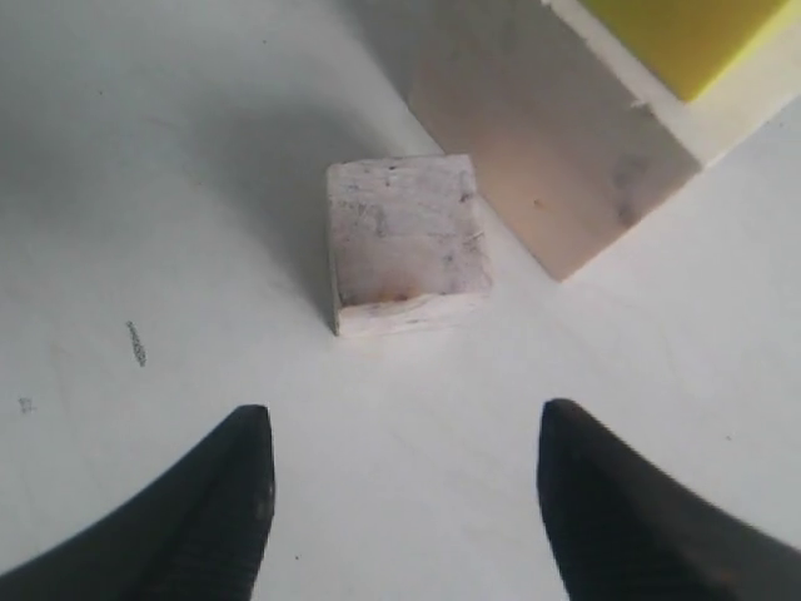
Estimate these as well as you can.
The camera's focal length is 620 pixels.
How far is the smallest cube from the end of the gripper fingers? Reply in plain English.
The straight-line distance between the gripper tips and the smallest cube is 5.4 cm.

